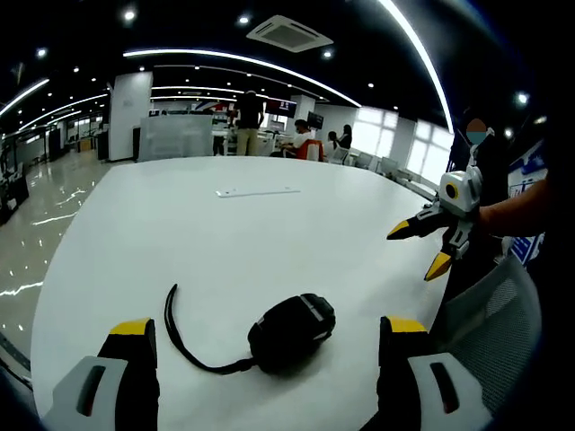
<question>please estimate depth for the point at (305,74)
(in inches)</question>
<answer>155.7</answer>
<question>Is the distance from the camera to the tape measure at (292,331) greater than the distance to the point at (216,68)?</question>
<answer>No</answer>
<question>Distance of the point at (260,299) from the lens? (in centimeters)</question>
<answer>25.0</answer>
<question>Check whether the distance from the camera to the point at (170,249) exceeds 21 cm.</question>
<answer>Yes</answer>
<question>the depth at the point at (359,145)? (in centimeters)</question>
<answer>591.2</answer>
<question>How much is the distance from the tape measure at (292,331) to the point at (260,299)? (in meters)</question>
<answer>0.115</answer>
